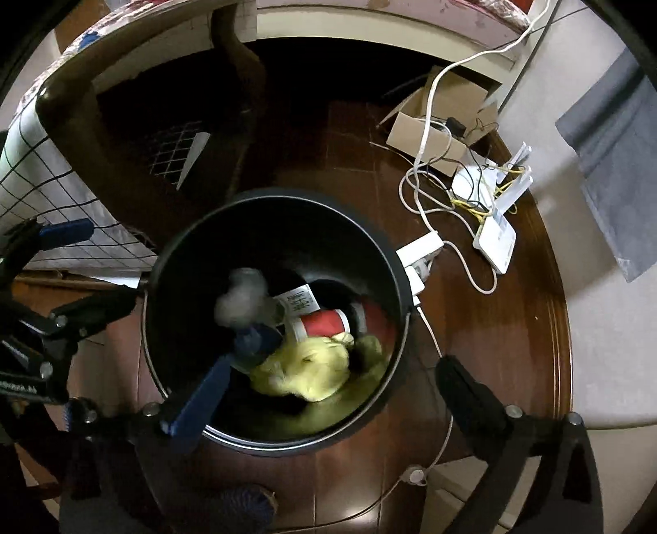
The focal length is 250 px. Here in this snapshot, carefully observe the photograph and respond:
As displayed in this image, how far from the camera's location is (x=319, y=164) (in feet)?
1.848

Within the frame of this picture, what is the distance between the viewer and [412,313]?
0.649 ft

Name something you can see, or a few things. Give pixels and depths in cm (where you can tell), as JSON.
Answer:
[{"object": "white power strip", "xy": [418, 250], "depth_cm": 41.9}, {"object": "grey wad", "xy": [246, 304], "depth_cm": 29.8}, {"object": "red paper cup", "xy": [324, 323], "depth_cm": 34.4}, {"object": "round black trash bin", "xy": [270, 195], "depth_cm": 23.0}, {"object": "crumpled yellow bag", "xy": [311, 369]}]

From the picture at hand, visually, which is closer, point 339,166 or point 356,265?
point 356,265

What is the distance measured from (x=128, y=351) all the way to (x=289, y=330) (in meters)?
0.366

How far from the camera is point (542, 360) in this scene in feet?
1.398

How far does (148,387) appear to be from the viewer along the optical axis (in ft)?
1.183

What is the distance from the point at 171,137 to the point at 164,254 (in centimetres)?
50.0

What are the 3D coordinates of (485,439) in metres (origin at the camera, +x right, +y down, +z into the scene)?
(0.051, 0.052, 0.060)

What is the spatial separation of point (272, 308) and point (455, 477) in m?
0.410

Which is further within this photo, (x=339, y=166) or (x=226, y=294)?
(x=339, y=166)

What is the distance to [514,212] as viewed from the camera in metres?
0.557

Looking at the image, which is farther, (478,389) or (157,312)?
(157,312)

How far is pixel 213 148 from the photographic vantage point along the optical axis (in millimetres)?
451

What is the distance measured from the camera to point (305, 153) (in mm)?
573

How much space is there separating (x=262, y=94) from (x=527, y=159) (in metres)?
0.753

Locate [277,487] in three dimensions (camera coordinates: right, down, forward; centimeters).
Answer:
(-9.4, 35.8, 32.9)

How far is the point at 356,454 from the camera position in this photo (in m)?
0.362
